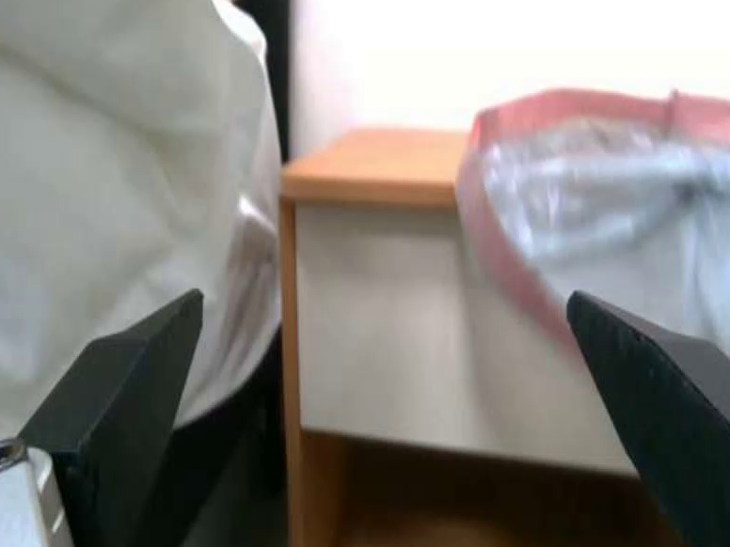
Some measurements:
Q1. I need to know if the spot at [13, 187] is closer than 0.3 m to the camera.
A1. yes

Q2. Find the depth of the spot at [667, 423].
A2. Around 0.092 m.

Q3. which is nearer, the spot at [562, 411] or the spot at [295, 478]
A3. The spot at [562, 411] is in front.

